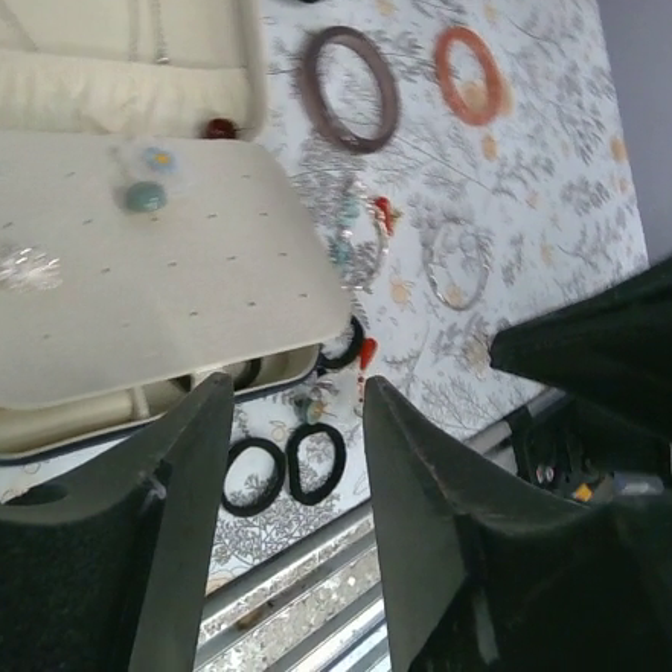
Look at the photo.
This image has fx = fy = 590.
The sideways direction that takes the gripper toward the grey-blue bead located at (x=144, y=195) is left.
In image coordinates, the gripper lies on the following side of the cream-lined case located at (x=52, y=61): right.
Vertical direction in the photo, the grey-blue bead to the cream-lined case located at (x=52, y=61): up.
